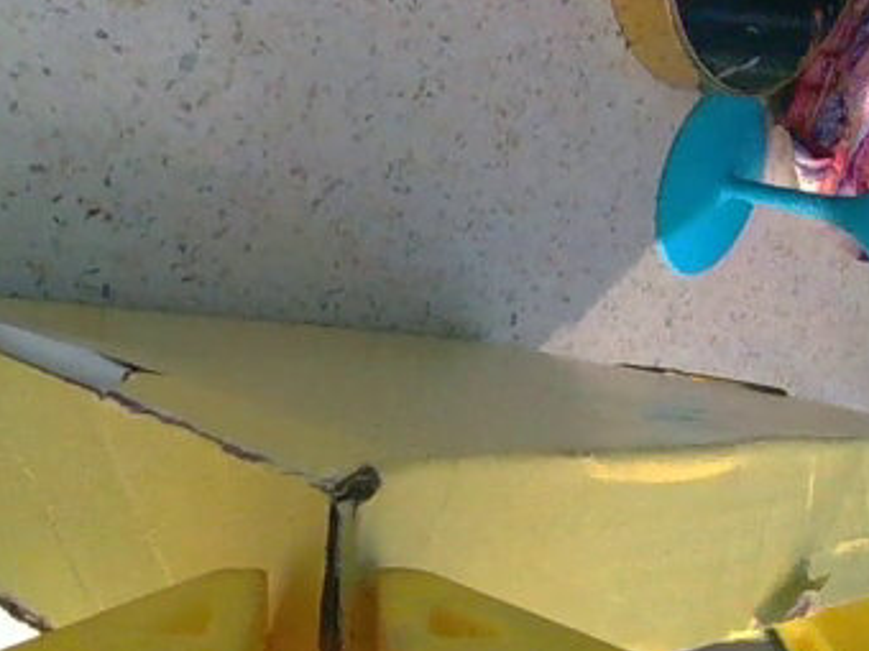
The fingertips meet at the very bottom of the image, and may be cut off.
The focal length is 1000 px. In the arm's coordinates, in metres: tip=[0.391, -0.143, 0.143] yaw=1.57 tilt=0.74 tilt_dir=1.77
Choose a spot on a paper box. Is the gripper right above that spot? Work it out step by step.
Paper box: pixel (90, 458)
Going straight down, the gripper lands at: (163, 506)
Offset right in the picture: about 0.003 m
Offset up in the picture: about -0.006 m, ignoring height (the point only appears above the landing spot because of the viewpoint)
Picture right, in the arm's axes = (cos(yaw), sin(yaw)) = (cos(1.57), sin(1.57)) = (0.001, 1.000)
Picture up, in the arm's axes = (-sin(yaw), cos(yaw)) = (-1.000, 0.001)
Move = offset right * picture right + offset up * picture up = 0.003 * (0.001, 1.000) + (-0.006) * (-1.000, 0.001) = (0.006, 0.003) m
New position = tip + move = (0.391, -0.143) + (0.006, 0.003) = (0.397, -0.140) m
Distance to move = sqrt(0.006^2 + 0.003^2) = 0.007 m
Lined up (within 0.02 m)? 0.007 < 0.02, so yes
